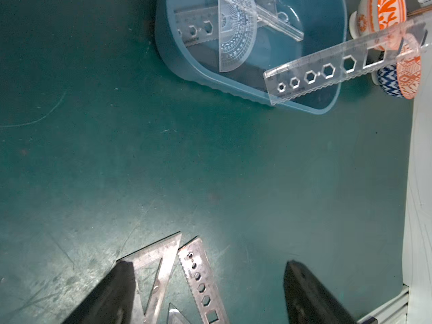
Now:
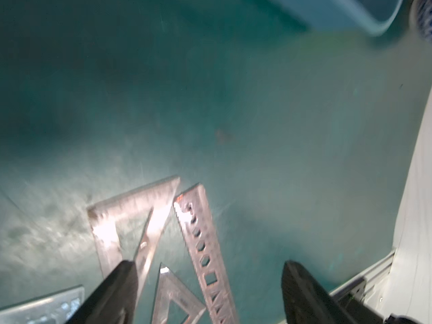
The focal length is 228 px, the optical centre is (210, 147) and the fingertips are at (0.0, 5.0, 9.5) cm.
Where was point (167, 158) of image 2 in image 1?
[172, 219]
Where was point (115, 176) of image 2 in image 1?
[135, 236]
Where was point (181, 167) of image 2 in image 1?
[183, 225]
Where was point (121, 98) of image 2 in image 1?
[139, 181]
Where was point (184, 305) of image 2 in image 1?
out of view
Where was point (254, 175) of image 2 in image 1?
[243, 225]
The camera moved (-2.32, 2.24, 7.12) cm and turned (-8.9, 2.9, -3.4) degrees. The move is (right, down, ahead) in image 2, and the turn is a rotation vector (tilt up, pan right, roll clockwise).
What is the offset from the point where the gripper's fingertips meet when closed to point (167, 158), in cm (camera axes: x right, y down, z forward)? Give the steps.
Same point in image 1: (172, 219)
Lens distortion: small, but non-square pixels can throw off triangulation
Estimated depth ≈ 17.8 cm
Right of the camera = (x - centre x) * depth / focal length = (167 - 210) * 17.8 / 228 = -3.4 cm
Down from the camera = (y - centre y) * depth / focal length = (158 - 147) * 17.8 / 228 = 0.9 cm
Offset = (right, down, depth) - fingertips = (-3.4, 0.9, 17.8) - (0.0, 5.0, 9.5) = (-3.4, -4.1, 8.3) cm
Between the fingers? no
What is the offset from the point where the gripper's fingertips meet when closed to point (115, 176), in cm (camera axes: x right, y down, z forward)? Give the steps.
Same point in image 1: (135, 236)
Lens distortion: small, but non-square pixels can throw off triangulation
Estimated depth ≈ 15.8 cm
Right of the camera = (x - centre x) * depth / focal length = (115 - 210) * 15.8 / 228 = -6.6 cm
Down from the camera = (y - centre y) * depth / focal length = (176 - 147) * 15.8 / 228 = 2.0 cm
Offset = (right, down, depth) - fingertips = (-6.6, 2.0, 15.8) - (0.0, 5.0, 9.5) = (-6.6, -3.0, 6.3) cm
Between the fingers? no
